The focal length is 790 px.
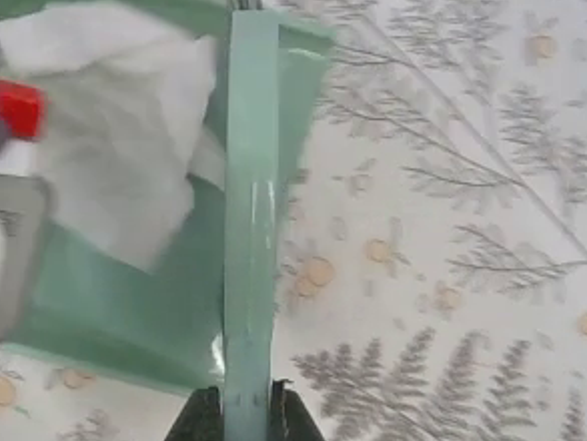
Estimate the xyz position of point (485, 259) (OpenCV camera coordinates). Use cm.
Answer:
(7.3, 1.5, 30.5)

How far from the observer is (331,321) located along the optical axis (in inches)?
11.93

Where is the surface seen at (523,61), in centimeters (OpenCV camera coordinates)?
(8.5, -5.8, 30.4)

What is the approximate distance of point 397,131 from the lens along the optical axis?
303 mm

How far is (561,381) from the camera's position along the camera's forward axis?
1.011ft

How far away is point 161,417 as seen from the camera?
30.1 centimetres

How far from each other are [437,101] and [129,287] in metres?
0.134

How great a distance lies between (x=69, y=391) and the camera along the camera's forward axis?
0.298 m

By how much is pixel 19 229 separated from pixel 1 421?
0.531 ft

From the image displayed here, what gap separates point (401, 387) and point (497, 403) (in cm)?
3.9

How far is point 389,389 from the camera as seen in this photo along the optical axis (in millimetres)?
305

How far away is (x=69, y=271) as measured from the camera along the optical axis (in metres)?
0.260

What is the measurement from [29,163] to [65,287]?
0.106m

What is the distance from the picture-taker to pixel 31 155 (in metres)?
0.162

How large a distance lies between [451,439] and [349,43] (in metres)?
0.157

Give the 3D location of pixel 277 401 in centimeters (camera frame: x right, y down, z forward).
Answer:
(-0.3, 3.0, 12.9)

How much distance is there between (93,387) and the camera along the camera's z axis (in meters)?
0.299
